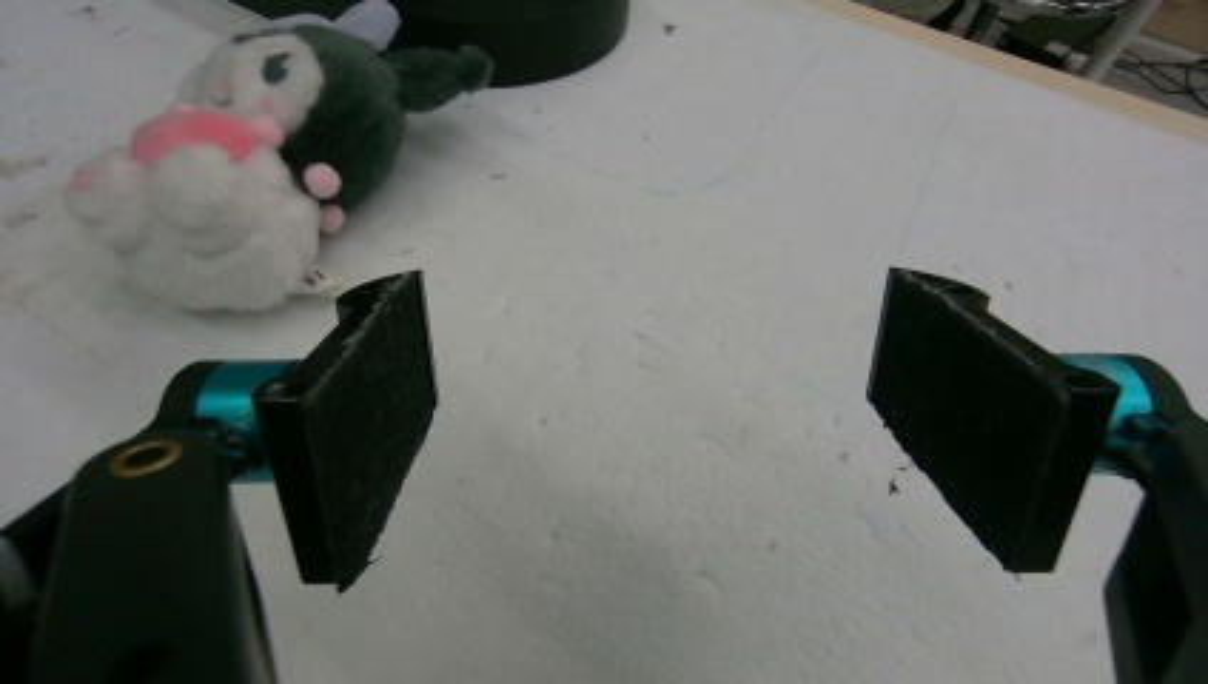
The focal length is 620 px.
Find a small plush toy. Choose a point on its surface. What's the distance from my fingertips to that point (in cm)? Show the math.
Where the fingertips would meet: at (652, 377), depth ≈ 11.2 cm
Small plush toy: at (237, 178), depth ≈ 15.7 cm
Ahead = object depth - fingertip depth = 15.7 - 11.2 = 4.5 cm
Right of the fingertips ≈ -10.2 cm
Down from the fingertips ≈ -4.8 cm
Total distance = √(ahead² + right² + down²) = √(4.5² + (-10.2)² + (-4.8)²) = 12.1 cm
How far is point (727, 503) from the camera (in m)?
0.165
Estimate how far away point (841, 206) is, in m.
0.246
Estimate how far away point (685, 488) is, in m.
0.167
